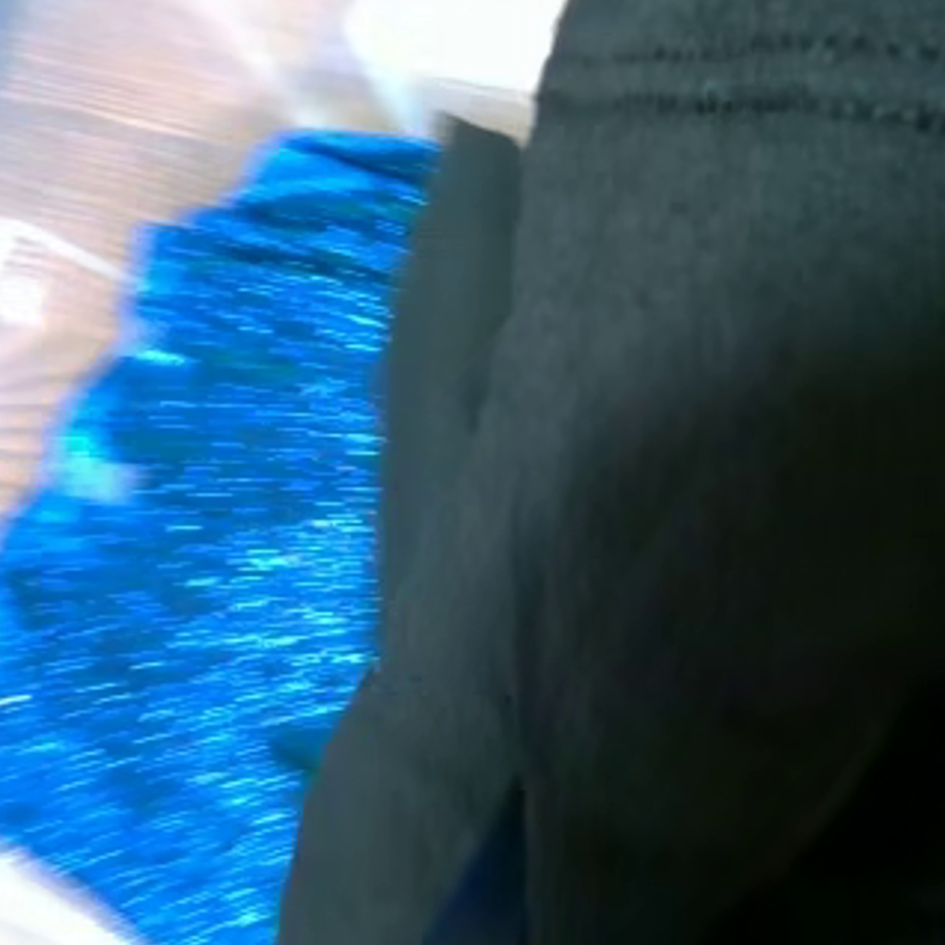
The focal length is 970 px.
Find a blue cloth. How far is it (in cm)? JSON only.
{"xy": [173, 604], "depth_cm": 25.7}
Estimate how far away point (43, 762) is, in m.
0.272
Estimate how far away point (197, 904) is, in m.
0.265
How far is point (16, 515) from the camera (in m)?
0.276
